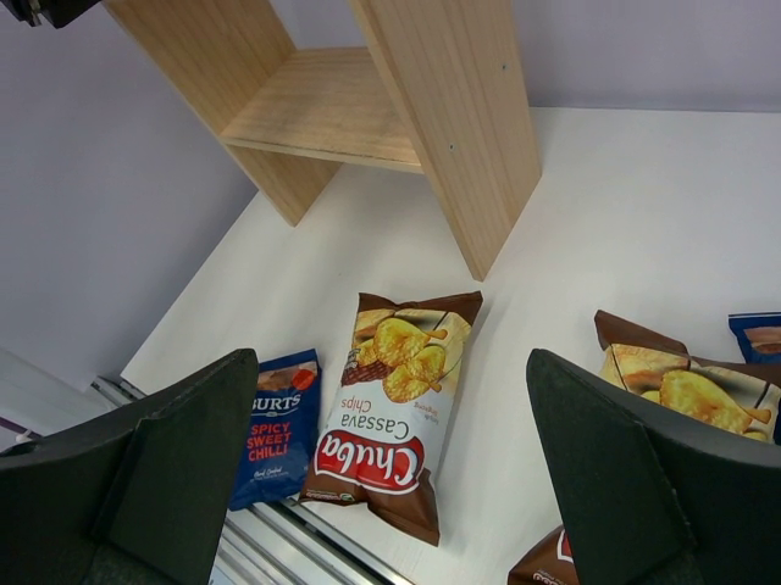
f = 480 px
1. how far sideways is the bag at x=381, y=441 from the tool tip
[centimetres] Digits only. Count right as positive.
-1.2
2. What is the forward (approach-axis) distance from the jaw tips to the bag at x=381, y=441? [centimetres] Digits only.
12.4
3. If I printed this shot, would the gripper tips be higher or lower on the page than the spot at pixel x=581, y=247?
lower
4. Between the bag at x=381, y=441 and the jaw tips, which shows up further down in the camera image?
the bag at x=381, y=441
